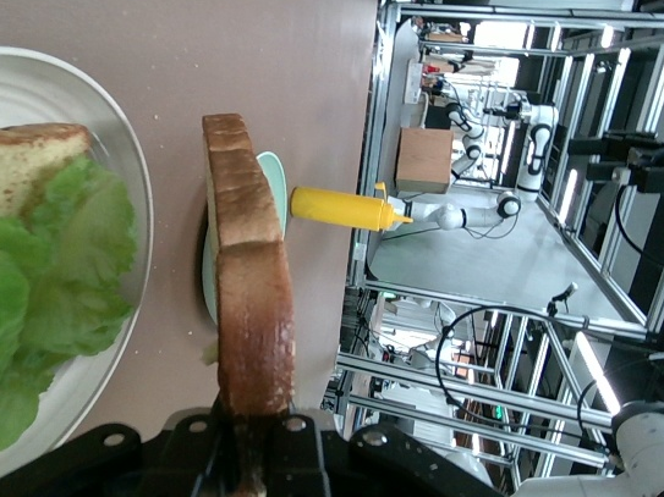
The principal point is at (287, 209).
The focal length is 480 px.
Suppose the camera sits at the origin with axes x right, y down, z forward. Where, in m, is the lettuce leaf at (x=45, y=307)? (-0.108, 0.044, 0.211)
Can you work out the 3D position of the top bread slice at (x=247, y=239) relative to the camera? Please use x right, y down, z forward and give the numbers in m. (-0.011, 0.009, 0.132)
